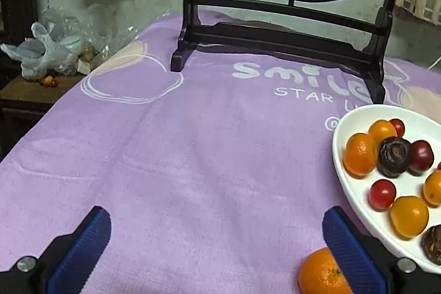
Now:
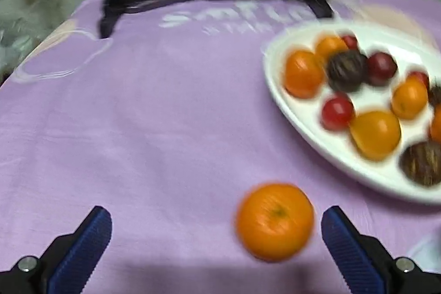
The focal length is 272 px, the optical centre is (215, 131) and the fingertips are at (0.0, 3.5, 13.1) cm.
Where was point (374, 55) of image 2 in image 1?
[416, 143]
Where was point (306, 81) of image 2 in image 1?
[364, 164]
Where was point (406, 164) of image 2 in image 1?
[427, 243]
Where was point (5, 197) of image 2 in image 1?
[74, 213]
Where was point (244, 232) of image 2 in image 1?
[305, 282]
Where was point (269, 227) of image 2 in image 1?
[328, 281]
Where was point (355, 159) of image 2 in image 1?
[390, 236]
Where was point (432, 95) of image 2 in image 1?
out of view
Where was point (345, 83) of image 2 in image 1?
[391, 168]
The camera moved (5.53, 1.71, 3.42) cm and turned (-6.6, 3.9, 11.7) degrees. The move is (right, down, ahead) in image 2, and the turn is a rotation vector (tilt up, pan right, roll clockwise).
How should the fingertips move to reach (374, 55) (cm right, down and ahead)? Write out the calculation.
Match in image 1: (416, 143)
Lens distortion: too large to triangulate
Depth ≈ 23.0 cm
Right of the camera ≈ 15.9 cm
Down from the camera ≈ -7.6 cm
Offset = (right, down, depth) − fingertips = (15.9, -7.6, 23.0) − (0.0, 3.5, 13.1) = (15.9, -11.1, 9.9) cm
Between the fingers? no
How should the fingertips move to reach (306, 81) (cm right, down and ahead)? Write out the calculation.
Match in image 1: (364, 164)
Lens distortion: too large to triangulate
Depth ≈ 21.5 cm
Right of the camera ≈ 7.6 cm
Down from the camera ≈ -4.2 cm
Offset = (right, down, depth) − fingertips = (7.6, -4.2, 21.5) − (0.0, 3.5, 13.1) = (7.6, -7.7, 8.4) cm
Between the fingers? no
